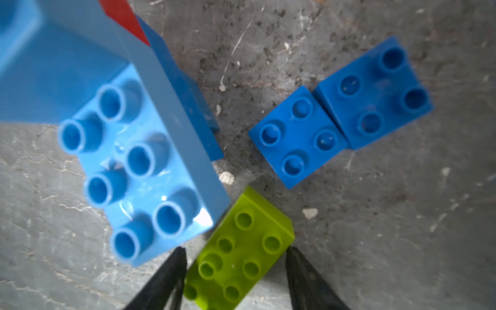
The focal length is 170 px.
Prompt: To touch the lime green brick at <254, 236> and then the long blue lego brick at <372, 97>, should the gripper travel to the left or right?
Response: Right

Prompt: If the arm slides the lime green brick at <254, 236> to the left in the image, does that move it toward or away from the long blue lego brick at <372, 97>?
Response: Away from

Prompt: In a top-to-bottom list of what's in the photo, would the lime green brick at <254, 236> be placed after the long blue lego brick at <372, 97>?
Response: Yes

